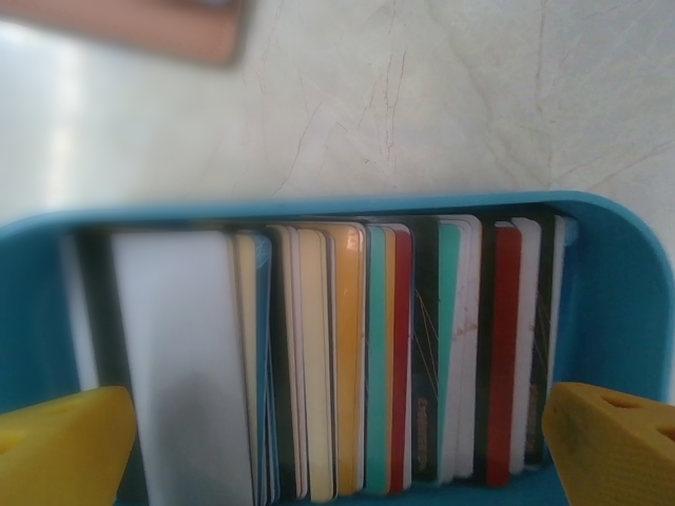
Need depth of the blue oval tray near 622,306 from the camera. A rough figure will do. It's about 5 in away.
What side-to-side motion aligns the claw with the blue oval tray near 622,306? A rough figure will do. Best guess: 3 in to the right.
